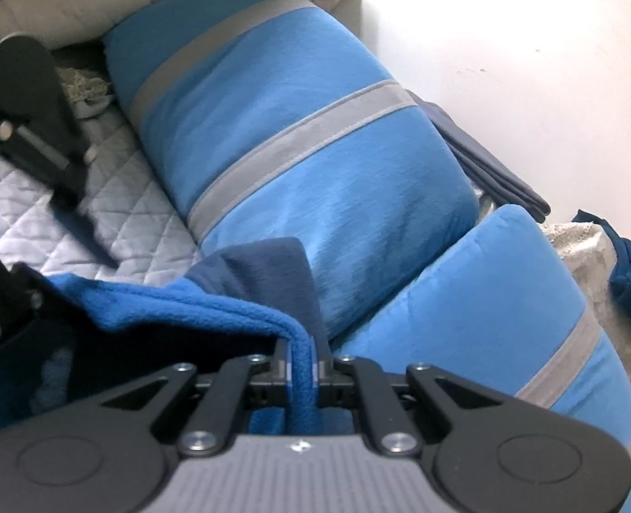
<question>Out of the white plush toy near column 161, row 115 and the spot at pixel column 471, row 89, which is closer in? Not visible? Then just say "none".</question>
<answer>none</answer>
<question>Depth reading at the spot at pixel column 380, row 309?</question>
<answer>around 35.2 centimetres</answer>
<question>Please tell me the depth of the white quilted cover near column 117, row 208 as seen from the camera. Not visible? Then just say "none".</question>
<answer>around 30.5 centimetres</answer>
